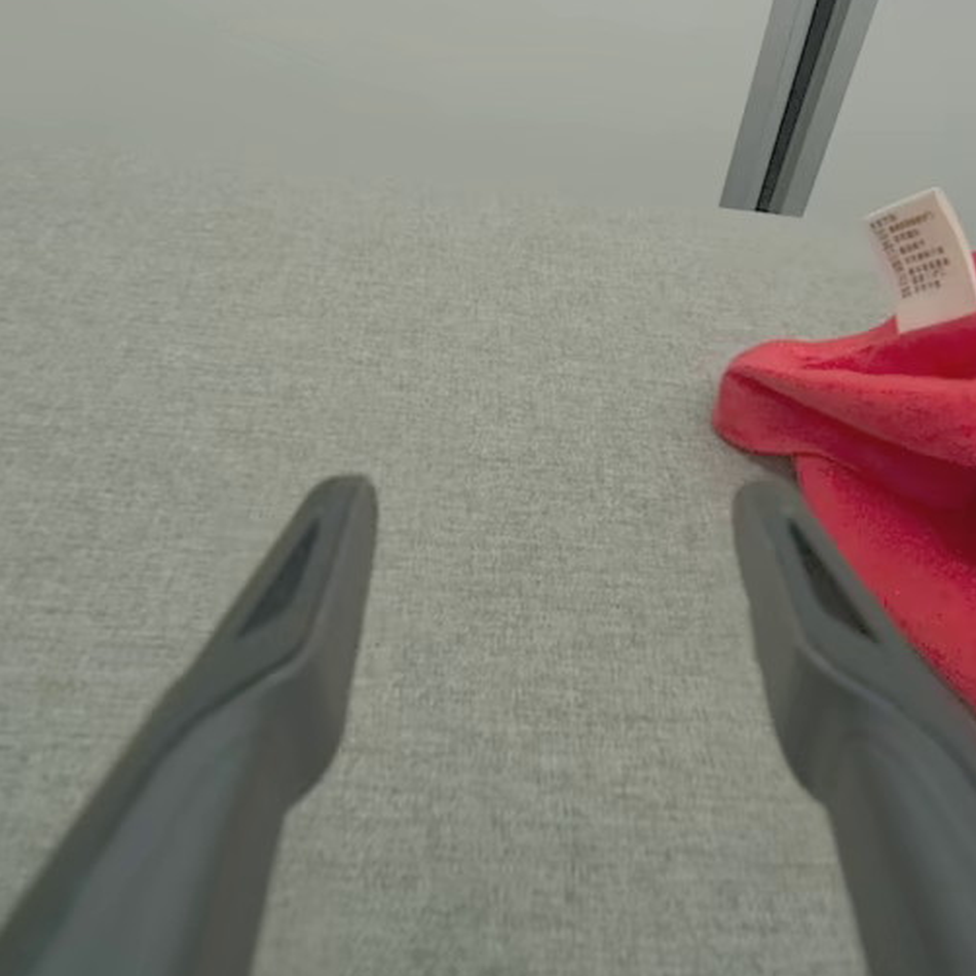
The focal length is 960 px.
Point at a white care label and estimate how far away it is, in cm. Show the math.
Position in the image: (922, 240)
Endpoints: (907, 200), (942, 320)
Size in the image = √((942 − 907)² + (320 − 200)²) = 125 px
Physical size ≈ 2.9 cm
Distance from the camera = focal length × physical size ÷ size in the image = 960 × 2.9 ÷ 125 = 22.3 cm
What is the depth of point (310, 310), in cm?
28.3
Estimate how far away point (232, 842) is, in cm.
6.8
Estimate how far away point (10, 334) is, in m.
0.25
